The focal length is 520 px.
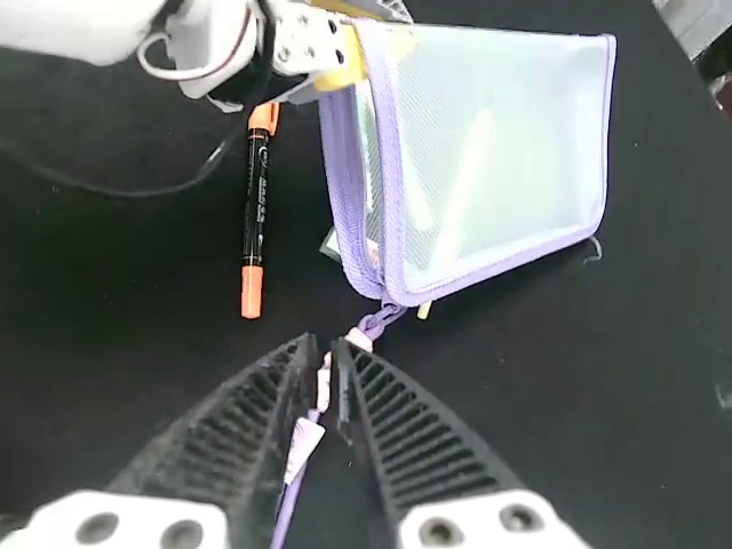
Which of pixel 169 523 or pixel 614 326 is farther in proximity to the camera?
pixel 614 326

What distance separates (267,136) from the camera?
27.7cm

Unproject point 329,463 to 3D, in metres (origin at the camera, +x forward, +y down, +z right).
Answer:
(0.266, 0.099, -0.015)

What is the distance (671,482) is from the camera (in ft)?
1.116

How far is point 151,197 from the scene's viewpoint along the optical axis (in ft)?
0.842

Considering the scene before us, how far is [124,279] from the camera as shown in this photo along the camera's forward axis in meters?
0.247

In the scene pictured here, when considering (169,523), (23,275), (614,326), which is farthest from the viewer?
(614,326)

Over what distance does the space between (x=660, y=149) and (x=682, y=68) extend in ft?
0.262

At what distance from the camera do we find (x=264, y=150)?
0.274m

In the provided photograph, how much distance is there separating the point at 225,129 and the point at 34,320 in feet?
0.423

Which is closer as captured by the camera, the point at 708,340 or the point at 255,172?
the point at 255,172

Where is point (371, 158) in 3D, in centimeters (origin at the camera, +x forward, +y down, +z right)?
(21.4, -4.6, 0.5)

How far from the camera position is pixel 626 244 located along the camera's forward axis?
361mm

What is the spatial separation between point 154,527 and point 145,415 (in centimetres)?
18.7

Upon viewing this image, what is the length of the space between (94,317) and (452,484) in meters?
0.208

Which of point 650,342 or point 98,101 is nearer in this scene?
point 98,101

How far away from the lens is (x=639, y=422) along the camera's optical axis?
33.9 cm

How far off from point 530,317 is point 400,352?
0.091 m

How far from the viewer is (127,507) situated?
74 mm

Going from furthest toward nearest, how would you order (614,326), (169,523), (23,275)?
(614,326)
(23,275)
(169,523)

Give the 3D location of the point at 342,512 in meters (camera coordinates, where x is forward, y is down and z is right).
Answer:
(0.264, 0.124, -0.009)

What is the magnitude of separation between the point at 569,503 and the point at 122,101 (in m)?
0.334

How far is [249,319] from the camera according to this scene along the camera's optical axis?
0.264 metres
